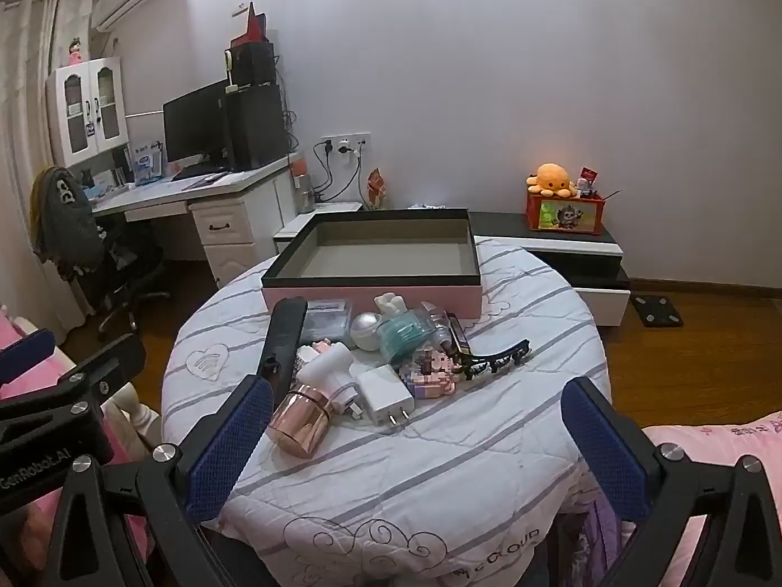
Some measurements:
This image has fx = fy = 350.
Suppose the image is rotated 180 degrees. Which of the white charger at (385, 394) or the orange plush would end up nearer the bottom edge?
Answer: The orange plush
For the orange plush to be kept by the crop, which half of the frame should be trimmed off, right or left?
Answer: Left
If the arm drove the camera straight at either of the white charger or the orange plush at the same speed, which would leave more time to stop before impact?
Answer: The orange plush
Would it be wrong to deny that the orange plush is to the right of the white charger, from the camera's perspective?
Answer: Yes
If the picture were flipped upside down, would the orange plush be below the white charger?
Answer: Yes
